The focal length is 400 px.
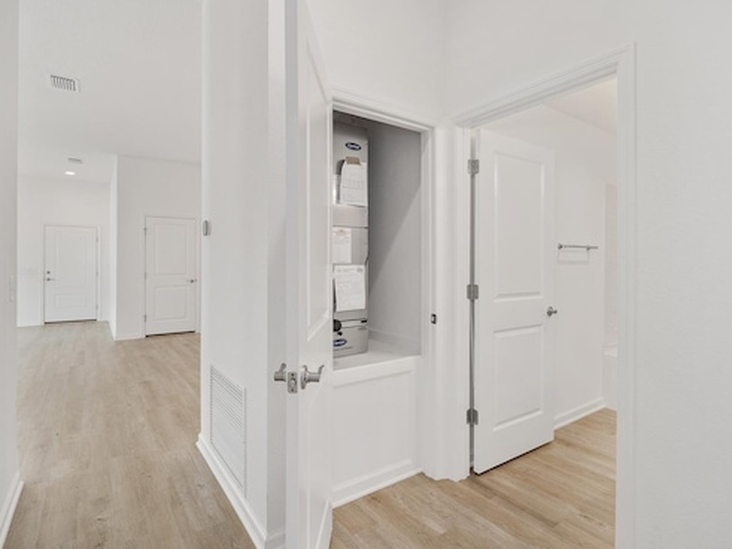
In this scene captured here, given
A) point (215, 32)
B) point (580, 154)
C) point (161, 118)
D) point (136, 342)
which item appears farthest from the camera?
point (136, 342)

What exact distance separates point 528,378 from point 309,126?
2.18m

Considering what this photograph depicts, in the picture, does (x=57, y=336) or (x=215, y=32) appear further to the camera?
(x=57, y=336)

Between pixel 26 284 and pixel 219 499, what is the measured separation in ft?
26.0

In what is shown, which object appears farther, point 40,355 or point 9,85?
point 40,355

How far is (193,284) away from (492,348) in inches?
238

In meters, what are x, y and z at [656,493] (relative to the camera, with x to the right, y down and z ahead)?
(1.05, 0.79, 1.52)

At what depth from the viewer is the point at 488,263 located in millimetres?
2404

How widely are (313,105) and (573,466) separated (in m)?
2.53

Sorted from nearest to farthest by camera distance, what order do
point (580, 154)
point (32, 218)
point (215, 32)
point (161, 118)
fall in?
point (215, 32) → point (580, 154) → point (161, 118) → point (32, 218)

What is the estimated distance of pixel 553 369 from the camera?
2899 millimetres

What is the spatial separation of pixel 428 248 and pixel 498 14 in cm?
123

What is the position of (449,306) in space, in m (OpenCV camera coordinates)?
(0.47, 0.18, 2.31)

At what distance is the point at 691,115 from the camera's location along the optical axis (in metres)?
1.42

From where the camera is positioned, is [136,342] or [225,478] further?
[136,342]

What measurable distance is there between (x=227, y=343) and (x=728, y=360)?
6.86 feet

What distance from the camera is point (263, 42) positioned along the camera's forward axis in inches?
64.6

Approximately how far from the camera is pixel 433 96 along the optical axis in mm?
2265

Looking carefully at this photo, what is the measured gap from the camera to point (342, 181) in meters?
2.09

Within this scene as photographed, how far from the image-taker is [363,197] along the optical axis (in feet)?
7.07

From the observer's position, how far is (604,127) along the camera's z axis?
11.7ft

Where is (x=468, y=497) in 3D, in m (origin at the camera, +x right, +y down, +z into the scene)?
(0.53, 1.16, 2.15)

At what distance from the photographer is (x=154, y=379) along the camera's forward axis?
4.19m
